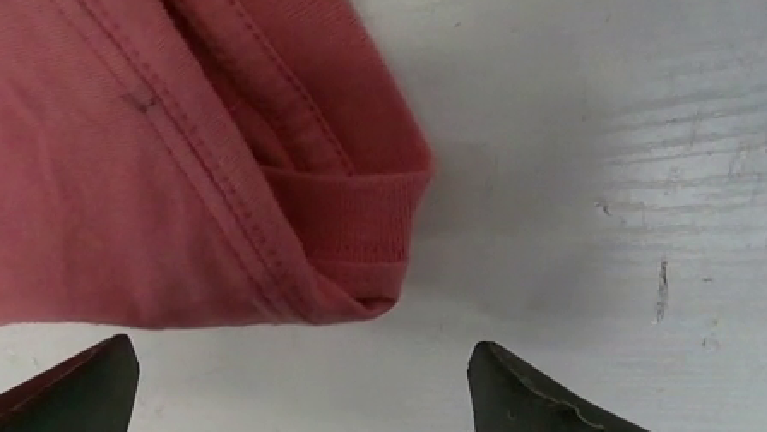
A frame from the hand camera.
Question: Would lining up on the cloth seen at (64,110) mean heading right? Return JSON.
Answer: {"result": false}

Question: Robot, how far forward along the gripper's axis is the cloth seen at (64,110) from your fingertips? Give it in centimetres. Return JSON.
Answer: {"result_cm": 3.7}

